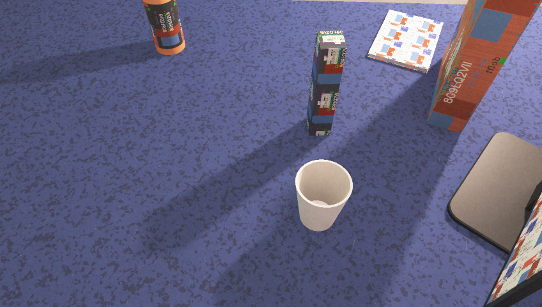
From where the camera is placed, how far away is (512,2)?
1.563 feet

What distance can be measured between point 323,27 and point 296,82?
19.8 centimetres

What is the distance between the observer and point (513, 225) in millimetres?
540

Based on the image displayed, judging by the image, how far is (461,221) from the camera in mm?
544

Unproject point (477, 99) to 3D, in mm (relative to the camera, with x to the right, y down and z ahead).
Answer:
(328, -86, 597)

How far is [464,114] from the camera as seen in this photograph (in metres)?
0.63

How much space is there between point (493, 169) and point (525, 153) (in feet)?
0.24

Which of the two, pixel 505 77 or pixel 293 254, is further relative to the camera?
pixel 505 77

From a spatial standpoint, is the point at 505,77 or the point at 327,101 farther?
the point at 505,77

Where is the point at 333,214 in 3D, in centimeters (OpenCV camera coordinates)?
(8.2, 8.0, 49.5)

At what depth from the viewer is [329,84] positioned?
22.12 inches

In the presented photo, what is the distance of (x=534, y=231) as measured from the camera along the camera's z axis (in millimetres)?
399

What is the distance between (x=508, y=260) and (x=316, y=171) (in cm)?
24.6

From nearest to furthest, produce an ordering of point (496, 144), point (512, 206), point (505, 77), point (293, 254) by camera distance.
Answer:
point (293, 254), point (512, 206), point (496, 144), point (505, 77)

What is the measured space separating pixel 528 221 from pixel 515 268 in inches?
3.79

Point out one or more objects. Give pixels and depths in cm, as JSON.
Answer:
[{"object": "box", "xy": [325, 80], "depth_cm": 55.6}, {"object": "book", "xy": [406, 41], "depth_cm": 80.8}, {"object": "cup", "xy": [321, 190], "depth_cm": 55.4}]

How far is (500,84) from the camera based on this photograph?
73.8cm

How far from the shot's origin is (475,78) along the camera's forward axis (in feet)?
1.88
